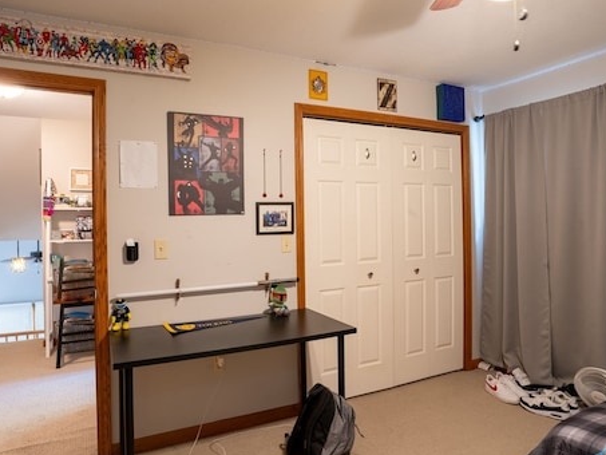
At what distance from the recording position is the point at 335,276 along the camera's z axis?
10.0 ft

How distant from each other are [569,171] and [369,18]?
183 centimetres

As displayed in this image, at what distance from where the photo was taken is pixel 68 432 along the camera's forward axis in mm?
2762

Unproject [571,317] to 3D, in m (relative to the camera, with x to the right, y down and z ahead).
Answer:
(1.92, 0.64, 2.95)

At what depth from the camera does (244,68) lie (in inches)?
107

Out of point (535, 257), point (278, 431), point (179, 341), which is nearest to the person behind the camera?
point (179, 341)

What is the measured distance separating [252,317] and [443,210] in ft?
6.14

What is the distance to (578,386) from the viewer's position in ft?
8.75

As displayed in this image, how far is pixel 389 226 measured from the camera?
3.26m

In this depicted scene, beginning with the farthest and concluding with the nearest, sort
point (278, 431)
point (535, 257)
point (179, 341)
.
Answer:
point (535, 257) → point (278, 431) → point (179, 341)

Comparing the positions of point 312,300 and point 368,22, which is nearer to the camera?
point 368,22

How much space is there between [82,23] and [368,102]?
75.0 inches

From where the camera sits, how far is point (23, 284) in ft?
24.2

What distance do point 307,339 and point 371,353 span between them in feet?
3.77

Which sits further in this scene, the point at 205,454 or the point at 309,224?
the point at 309,224

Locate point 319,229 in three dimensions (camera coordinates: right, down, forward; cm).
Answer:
(12, 1, 300)

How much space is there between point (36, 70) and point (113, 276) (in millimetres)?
1182

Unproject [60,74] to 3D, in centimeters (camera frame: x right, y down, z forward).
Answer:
(-132, -84, 231)

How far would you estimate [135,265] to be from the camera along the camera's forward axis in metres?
2.46

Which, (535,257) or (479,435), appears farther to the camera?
(535,257)

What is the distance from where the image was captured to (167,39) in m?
2.50

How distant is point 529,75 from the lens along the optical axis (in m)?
3.26

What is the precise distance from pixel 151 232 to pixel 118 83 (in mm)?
875
